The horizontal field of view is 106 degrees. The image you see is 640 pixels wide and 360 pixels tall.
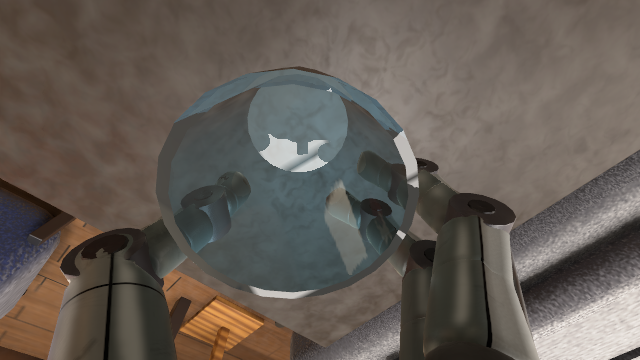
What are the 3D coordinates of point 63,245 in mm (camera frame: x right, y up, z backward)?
(-1098, -280, -1044)

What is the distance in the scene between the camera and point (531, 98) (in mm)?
407

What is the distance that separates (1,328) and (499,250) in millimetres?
2196

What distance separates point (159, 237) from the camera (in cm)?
8.0

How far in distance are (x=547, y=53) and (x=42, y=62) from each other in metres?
0.740

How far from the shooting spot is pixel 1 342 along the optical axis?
1.305m

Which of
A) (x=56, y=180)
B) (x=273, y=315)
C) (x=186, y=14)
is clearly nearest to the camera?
(x=186, y=14)

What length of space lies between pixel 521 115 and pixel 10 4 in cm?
75.6

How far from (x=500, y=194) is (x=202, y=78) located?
0.583 meters

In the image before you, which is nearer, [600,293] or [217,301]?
[600,293]

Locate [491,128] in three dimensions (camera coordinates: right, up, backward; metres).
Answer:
(0.300, 0.090, -0.427)

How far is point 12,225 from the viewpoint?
2.601ft

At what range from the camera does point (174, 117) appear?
1.264 feet

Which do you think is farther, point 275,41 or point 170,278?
point 170,278

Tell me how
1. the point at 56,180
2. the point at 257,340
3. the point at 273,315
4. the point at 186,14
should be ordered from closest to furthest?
the point at 186,14, the point at 56,180, the point at 273,315, the point at 257,340

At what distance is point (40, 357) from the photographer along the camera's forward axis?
1.384 m

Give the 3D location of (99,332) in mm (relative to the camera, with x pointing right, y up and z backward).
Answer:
(-45, -31, -49)

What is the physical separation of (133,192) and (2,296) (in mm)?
834

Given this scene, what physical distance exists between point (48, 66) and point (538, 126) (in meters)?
0.775

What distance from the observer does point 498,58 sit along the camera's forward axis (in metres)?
0.375

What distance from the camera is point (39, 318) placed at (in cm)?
123.9

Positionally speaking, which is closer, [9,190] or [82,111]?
[82,111]

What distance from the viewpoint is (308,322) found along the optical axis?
644mm
